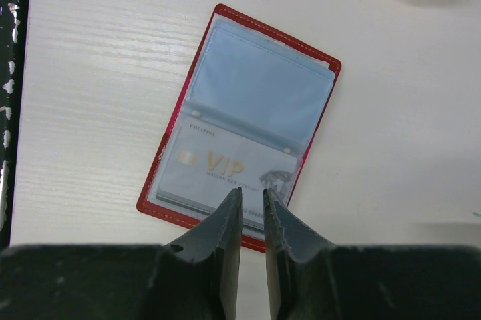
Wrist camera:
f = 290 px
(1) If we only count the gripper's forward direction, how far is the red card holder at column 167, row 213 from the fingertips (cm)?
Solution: roughly 1.7 centimetres
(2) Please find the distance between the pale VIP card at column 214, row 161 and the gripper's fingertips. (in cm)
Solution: roughly 6.1 centimetres
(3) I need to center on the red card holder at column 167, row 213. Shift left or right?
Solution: left
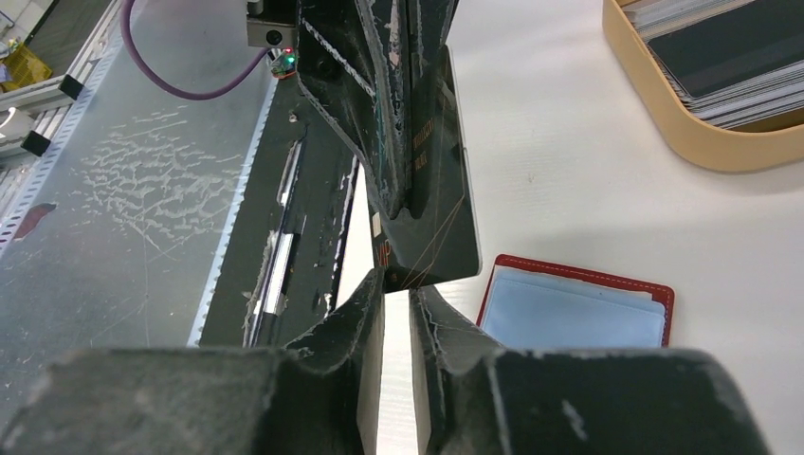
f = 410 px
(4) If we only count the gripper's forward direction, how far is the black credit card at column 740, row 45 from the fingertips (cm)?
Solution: roughly 16.1 centimetres
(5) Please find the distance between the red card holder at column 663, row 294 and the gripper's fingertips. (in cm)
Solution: roughly 17.3 centimetres
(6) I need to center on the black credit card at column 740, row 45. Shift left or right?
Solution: right
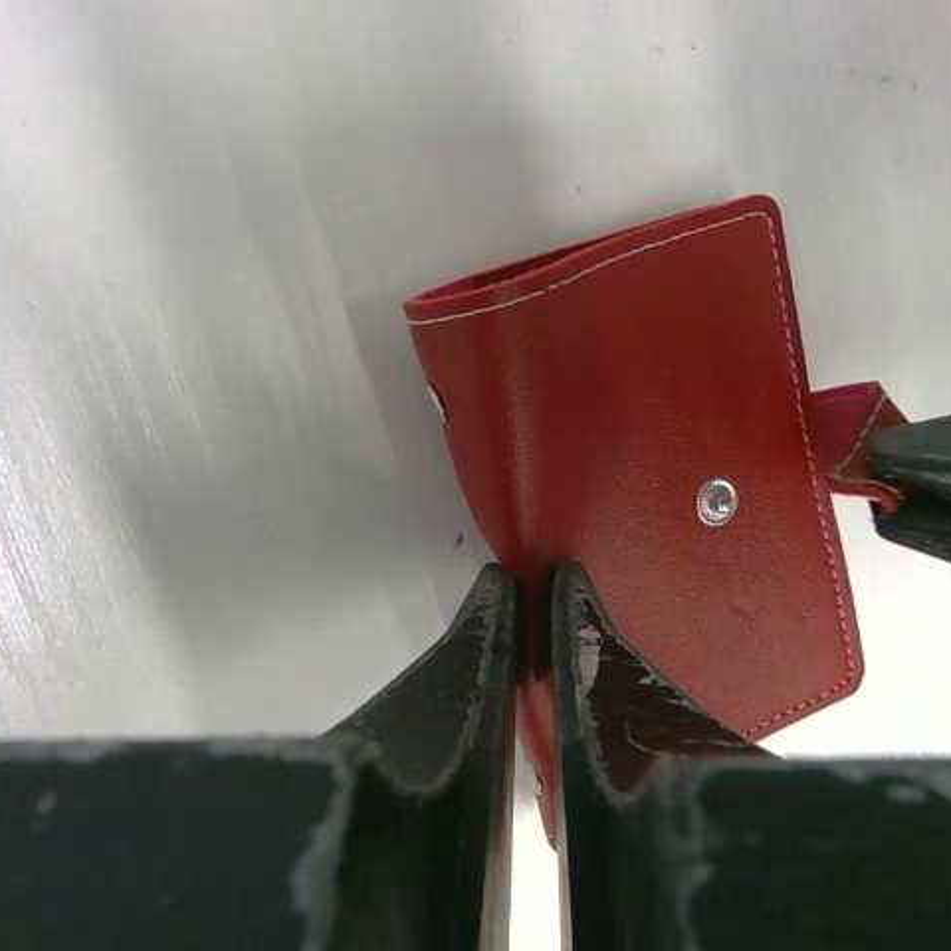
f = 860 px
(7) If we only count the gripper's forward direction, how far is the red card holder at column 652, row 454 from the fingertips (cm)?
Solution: roughly 1.6 centimetres
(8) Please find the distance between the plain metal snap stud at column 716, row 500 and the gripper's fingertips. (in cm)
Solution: roughly 3.7 centimetres
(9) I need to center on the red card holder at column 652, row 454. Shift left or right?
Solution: right
